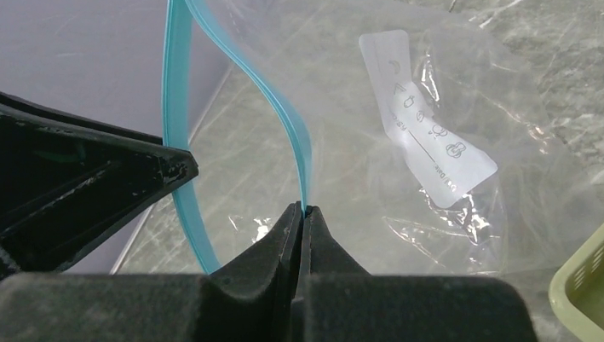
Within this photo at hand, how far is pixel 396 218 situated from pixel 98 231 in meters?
0.251

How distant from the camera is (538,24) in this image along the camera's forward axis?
1.082ft

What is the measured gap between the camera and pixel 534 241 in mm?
269

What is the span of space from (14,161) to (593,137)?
1.169 feet

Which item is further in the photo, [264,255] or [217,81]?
[217,81]

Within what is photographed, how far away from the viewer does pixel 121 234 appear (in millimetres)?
550

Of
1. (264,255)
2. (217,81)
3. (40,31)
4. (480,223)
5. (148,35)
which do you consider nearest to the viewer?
(264,255)

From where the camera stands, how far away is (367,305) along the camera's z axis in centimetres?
3.2

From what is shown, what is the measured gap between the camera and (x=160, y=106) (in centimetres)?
56.7

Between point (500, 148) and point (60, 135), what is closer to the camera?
point (60, 135)

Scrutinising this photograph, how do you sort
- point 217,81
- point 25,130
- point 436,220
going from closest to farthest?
point 25,130 < point 436,220 < point 217,81

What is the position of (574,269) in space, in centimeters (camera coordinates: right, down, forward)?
(14.2, 5.1, 18.5)

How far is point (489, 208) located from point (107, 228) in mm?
269

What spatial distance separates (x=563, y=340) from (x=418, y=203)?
0.144 meters

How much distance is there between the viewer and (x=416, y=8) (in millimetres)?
413

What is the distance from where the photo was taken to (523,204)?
0.922 ft

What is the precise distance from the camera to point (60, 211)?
14.6cm

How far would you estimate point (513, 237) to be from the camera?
277mm

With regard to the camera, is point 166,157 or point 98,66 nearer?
point 166,157

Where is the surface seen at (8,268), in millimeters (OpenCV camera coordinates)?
(-104, 34, 135)

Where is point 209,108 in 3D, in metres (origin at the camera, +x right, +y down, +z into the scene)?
(-0.135, -0.092, 0.552)

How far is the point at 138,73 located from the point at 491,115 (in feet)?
1.480

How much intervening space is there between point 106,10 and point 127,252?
1.054 feet
